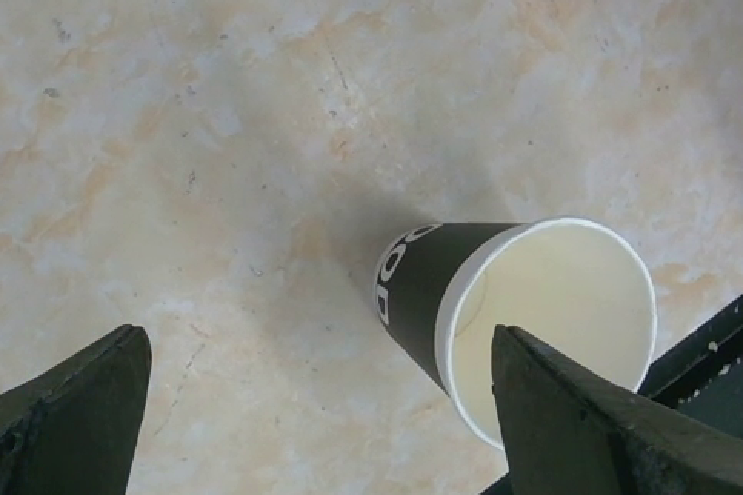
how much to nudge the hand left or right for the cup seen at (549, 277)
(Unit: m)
Right: 0.099 metres.
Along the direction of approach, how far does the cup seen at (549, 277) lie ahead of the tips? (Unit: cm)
Approx. 9.6 centimetres.
